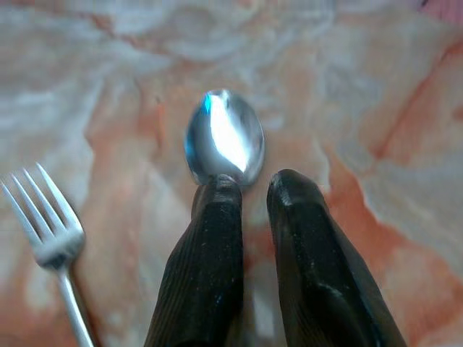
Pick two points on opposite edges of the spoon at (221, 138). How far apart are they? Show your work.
Physical span ≈ 4.5 cm
Endpoints: (185, 132), (264, 145)
Span in pixels = sqrt((264 - 185)^2 + (145 - 132)^2) = 80 px
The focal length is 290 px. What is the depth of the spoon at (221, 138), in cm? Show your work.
Depth = focal length * physical span / span in pixels = 290 * 4.5 / 80 = 16.3 cm
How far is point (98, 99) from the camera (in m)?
0.20
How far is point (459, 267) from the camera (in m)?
0.12
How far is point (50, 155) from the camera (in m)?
0.18
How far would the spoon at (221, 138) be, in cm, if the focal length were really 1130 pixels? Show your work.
Depth = focal length * physical span / span in pixels = 1130 * 4.5 / 80 = 63.6 cm
